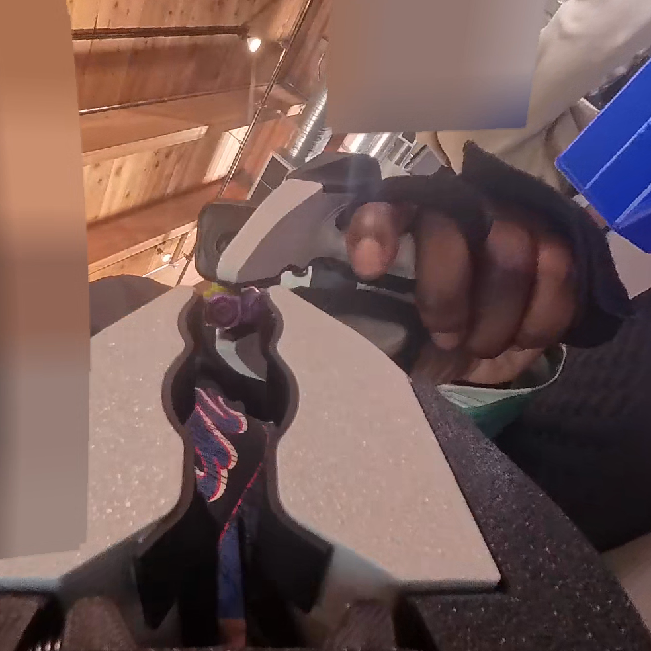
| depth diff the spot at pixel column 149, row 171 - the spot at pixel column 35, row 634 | 456.6cm. |
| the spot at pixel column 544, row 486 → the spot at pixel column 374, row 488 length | 18.8cm. |
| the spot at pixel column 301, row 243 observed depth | 16.3cm. |
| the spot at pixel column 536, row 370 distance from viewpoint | 24.6cm. |
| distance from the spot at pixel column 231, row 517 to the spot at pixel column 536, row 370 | 16.2cm. |
